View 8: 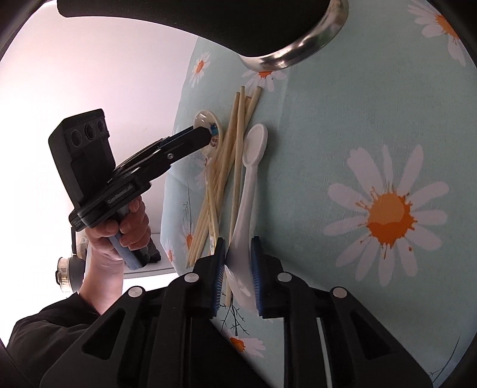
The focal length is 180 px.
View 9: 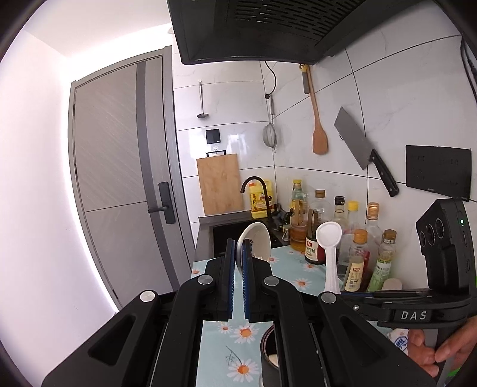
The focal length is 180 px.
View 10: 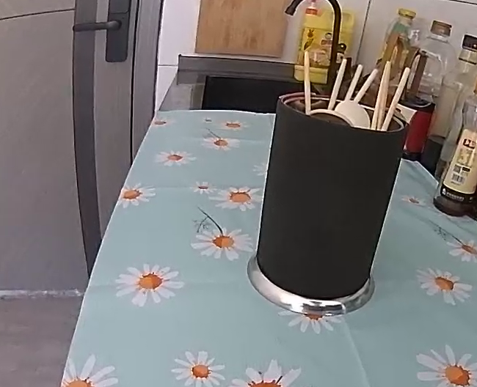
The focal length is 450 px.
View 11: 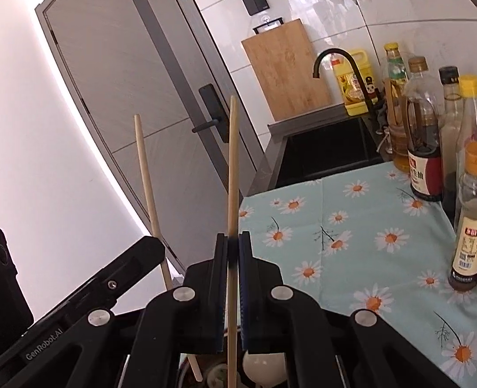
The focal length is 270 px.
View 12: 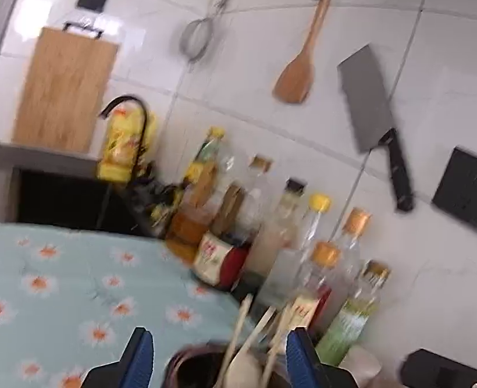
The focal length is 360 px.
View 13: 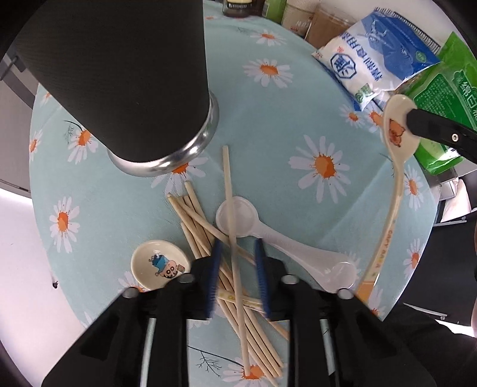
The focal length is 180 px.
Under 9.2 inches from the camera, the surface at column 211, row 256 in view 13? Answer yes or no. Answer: yes
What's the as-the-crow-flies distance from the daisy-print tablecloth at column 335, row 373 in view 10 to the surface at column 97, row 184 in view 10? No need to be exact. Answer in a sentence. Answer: I get 53 inches.
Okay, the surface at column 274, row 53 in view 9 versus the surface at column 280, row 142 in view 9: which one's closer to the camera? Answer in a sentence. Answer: I'd say the surface at column 274, row 53 in view 9.
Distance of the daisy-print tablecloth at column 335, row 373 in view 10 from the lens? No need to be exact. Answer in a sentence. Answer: It's roughly 12 inches from the lens.
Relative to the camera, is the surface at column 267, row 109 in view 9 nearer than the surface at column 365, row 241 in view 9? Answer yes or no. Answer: no
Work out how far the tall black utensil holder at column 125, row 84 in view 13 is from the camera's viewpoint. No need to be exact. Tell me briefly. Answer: Roughly 2 inches.
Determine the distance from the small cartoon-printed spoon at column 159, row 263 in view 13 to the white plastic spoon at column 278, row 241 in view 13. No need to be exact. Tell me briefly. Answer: Looks like 4 inches.
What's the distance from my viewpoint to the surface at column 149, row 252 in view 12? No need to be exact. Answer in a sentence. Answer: I'd say 28 inches.
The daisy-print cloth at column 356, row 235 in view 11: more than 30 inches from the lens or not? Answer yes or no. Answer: no
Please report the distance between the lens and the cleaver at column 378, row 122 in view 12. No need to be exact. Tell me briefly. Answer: Roughly 21 inches.
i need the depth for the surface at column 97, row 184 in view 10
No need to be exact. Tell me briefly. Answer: Around 60 inches.
